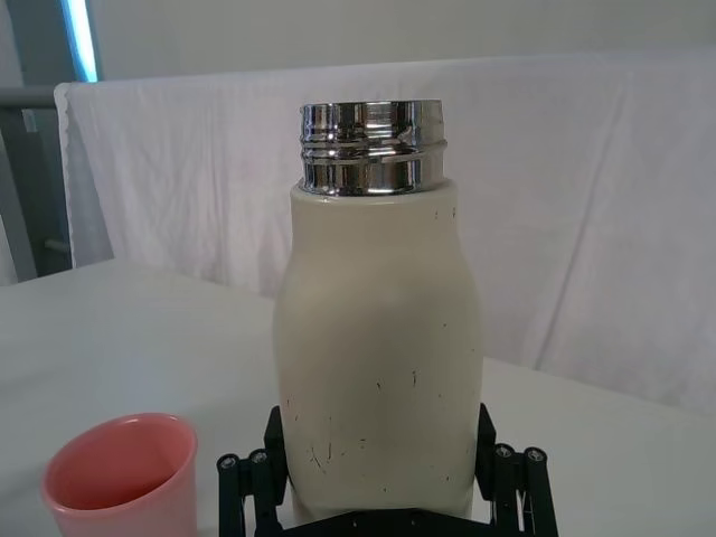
### How far from the camera would you say pixel [586, 156] is? Reply in plain English.
The camera depth at pixel [586, 156] is 42.3 cm.

### How far from the camera would you say pixel [85, 46] is? Reply in plain English.
The camera depth at pixel [85, 46] is 108.8 cm.

### How far from the camera would you say pixel [242, 220] is? Reply in plain English.
The camera depth at pixel [242, 220] is 68.6 cm.

### How far from the camera would you say pixel [56, 477] is? Reply in plain English.
The camera depth at pixel [56, 477] is 20.5 cm.

